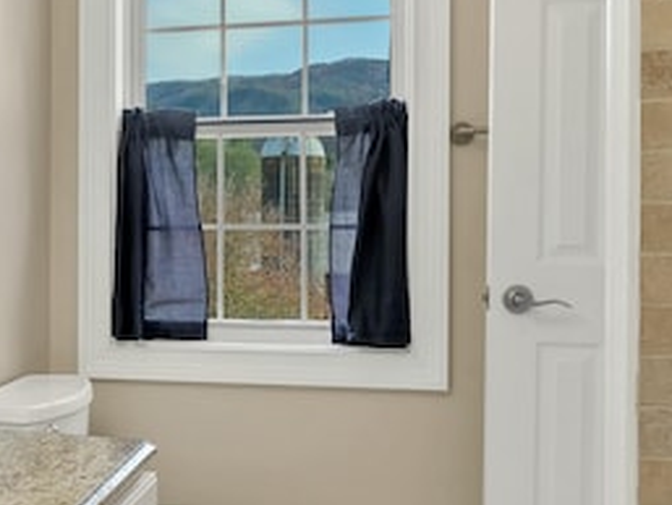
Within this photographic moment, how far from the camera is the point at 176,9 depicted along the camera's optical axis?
2.79 m

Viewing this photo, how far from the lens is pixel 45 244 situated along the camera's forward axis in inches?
105

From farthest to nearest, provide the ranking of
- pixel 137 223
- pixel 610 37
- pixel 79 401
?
pixel 137 223 → pixel 79 401 → pixel 610 37

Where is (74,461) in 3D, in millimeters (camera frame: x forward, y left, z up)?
(1330, 389, -314)

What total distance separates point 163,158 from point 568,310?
1.17m

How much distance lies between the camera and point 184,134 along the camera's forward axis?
8.85ft

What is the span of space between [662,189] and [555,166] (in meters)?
1.15

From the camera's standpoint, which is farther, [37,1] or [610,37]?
[37,1]

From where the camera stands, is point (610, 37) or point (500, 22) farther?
point (500, 22)

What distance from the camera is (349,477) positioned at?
2.66 metres

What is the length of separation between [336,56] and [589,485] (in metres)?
1.34

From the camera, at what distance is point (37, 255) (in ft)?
8.48

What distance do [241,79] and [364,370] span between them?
0.93 m

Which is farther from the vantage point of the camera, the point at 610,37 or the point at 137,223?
the point at 137,223

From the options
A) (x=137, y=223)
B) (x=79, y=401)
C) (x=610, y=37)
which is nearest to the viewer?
(x=610, y=37)

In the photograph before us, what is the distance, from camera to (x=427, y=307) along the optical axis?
2.64 metres

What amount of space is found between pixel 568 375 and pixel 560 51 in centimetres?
80

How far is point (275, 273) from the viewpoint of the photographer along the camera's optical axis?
279 cm

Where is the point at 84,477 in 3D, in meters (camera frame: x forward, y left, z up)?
(1.26, 0.35, -0.32)

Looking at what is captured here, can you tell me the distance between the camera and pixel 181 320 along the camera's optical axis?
8.83 ft

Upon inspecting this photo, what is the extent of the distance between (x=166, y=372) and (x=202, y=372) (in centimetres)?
11

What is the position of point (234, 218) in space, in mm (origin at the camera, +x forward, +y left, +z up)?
(2794, 316, 104)

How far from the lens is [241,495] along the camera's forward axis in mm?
2675
